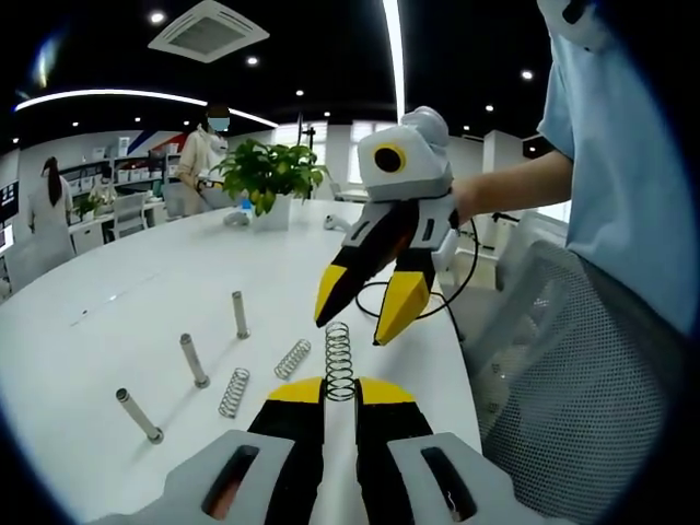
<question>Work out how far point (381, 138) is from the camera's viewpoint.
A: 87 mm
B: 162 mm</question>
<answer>B</answer>
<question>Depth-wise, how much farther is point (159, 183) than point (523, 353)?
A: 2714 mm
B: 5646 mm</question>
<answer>A</answer>
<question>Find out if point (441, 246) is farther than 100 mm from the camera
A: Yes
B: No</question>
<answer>A</answer>
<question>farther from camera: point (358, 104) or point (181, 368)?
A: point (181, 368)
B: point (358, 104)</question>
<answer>B</answer>
